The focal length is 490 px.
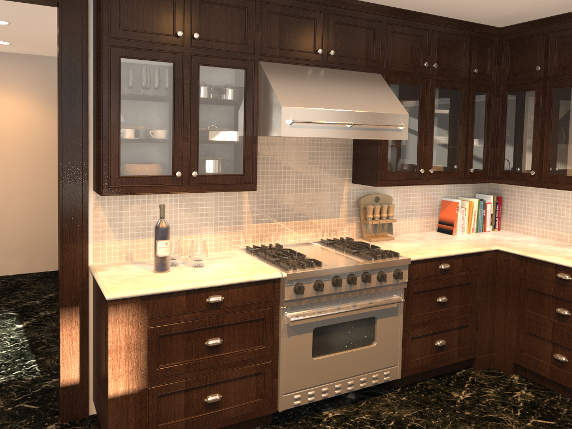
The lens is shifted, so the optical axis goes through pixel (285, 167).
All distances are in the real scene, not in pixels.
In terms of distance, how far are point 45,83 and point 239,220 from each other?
3.85m

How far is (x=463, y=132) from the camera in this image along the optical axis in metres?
3.85

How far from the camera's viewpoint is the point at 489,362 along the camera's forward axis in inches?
144

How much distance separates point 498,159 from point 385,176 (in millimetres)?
1143

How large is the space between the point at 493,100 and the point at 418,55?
2.82ft

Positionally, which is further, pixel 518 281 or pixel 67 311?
pixel 518 281

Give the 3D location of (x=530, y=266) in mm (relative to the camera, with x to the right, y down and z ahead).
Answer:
(1695, 681, 3420)

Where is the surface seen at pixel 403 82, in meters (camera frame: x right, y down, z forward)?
(0.84, -0.61, 3.53)

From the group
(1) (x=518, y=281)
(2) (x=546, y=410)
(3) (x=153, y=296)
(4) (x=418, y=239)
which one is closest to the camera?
(3) (x=153, y=296)

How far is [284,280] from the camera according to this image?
108 inches

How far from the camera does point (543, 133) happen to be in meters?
3.65

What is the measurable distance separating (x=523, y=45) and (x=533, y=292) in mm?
1852

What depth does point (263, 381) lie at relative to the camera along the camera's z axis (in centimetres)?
278

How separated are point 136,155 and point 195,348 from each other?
1071 mm

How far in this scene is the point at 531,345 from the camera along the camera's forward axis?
3.43 metres

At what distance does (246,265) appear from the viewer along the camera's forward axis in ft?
9.59

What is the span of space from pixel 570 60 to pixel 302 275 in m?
2.46

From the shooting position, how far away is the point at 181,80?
109 inches

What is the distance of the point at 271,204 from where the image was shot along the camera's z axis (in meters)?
3.41

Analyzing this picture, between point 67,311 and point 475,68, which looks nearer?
point 67,311

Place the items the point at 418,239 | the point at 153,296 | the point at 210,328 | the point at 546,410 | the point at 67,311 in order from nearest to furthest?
the point at 153,296
the point at 210,328
the point at 67,311
the point at 546,410
the point at 418,239

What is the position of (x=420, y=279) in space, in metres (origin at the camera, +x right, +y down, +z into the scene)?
(0.90, 0.75, 3.31)

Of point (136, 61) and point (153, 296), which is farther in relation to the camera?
point (136, 61)
